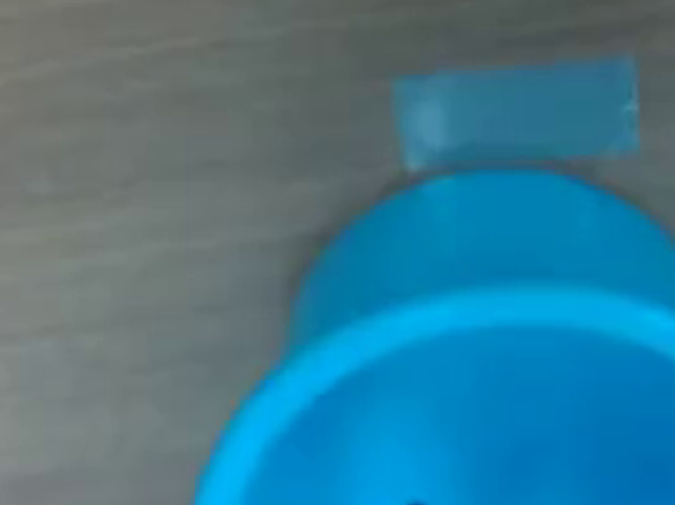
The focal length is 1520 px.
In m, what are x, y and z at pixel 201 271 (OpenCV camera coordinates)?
(-0.026, 0.004, 0.293)

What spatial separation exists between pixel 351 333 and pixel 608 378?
0.091 meters

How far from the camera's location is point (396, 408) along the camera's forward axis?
297mm

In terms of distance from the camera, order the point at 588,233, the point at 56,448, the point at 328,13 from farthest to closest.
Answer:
the point at 56,448 → the point at 328,13 → the point at 588,233

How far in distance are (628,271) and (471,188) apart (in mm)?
46

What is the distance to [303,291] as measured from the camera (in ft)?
0.928

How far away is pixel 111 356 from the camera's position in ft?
0.988

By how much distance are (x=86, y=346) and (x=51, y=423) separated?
0.062 feet

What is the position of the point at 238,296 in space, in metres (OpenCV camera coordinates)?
(-0.019, 0.008, 0.294)

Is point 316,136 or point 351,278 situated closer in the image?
point 351,278

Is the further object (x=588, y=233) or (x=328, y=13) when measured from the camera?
(x=328, y=13)

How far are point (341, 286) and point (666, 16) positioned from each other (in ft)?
0.249

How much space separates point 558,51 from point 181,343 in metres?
0.092

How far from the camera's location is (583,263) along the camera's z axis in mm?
228

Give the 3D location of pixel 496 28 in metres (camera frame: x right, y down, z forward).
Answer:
(0.028, -0.040, 0.271)

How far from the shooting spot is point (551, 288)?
0.213 meters

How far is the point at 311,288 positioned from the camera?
0.278m

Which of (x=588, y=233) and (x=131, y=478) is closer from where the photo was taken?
(x=588, y=233)

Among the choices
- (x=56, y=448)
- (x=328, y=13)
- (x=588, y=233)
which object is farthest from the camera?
(x=56, y=448)

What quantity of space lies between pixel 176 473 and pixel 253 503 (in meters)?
0.074

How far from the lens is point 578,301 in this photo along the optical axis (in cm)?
21.2

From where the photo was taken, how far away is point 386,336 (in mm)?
216

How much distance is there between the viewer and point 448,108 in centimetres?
27.7
